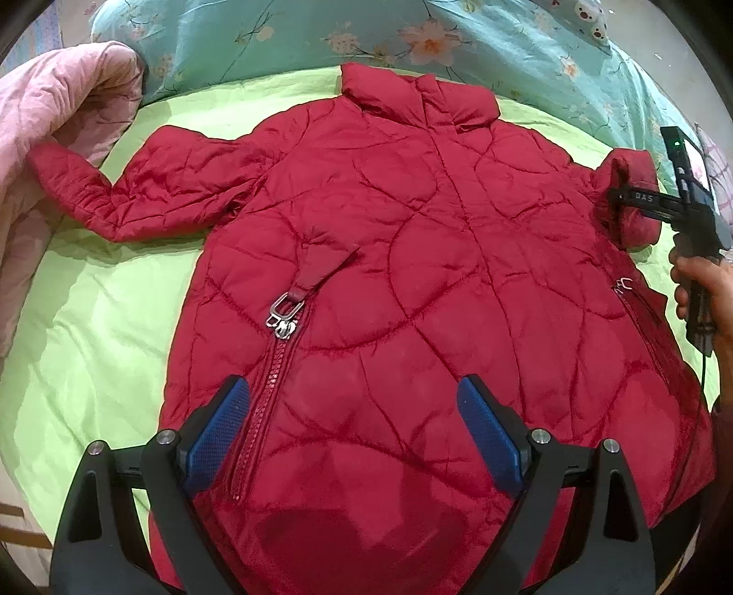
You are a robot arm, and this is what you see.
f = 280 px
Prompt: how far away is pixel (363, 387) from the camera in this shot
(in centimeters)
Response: 15.4 cm

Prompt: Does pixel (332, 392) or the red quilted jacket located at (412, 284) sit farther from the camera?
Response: The red quilted jacket located at (412, 284)

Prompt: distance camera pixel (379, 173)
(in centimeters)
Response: 24.7 cm

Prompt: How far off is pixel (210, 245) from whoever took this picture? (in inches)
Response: 7.6 in

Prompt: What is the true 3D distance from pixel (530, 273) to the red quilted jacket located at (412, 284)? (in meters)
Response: 0.106 m

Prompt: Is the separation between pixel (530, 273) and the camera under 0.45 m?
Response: Yes

